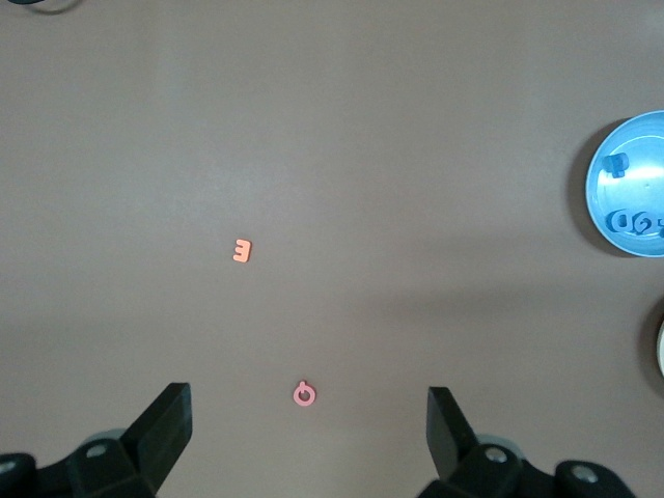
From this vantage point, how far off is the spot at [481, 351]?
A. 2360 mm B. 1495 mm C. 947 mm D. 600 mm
D. 600 mm
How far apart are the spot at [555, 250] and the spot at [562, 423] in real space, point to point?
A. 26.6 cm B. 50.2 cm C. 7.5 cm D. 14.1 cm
A. 26.6 cm
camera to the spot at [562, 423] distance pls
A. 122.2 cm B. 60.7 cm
B. 60.7 cm
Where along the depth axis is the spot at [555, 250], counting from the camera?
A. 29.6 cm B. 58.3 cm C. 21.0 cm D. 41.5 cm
B. 58.3 cm
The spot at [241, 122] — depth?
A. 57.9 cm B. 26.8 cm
A. 57.9 cm
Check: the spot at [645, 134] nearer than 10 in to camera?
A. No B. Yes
A. No
